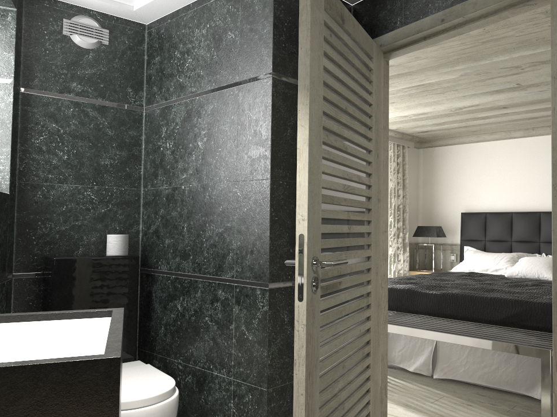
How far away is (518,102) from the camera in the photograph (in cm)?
526

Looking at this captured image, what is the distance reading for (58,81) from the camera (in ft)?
11.2

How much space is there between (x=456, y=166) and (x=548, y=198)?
59.4 inches

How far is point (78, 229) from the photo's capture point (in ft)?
11.4

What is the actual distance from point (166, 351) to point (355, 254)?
1554 millimetres

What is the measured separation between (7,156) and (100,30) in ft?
3.45

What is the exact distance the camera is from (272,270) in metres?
2.69

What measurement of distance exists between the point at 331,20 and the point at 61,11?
2.04 metres

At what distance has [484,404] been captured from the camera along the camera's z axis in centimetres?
374

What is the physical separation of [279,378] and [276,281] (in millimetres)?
521

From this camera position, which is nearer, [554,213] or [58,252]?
[554,213]

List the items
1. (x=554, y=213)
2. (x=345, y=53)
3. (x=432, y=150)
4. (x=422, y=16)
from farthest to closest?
(x=432, y=150), (x=422, y=16), (x=345, y=53), (x=554, y=213)

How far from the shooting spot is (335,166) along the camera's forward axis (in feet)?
7.64

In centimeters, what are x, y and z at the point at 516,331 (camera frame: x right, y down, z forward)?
(188, 99, 377)

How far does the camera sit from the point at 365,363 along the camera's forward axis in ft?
8.70

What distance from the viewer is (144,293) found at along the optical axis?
11.8ft

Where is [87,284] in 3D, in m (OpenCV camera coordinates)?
(-1.14, 0.46, 3.25)

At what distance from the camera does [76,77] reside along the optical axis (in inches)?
137

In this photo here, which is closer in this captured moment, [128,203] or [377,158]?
[377,158]

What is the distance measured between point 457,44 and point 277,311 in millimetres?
2470

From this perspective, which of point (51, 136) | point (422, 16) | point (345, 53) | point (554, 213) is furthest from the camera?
point (51, 136)

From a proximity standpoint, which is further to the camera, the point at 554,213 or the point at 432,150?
the point at 432,150

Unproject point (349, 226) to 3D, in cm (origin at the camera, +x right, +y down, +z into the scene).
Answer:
(35, 9, 243)
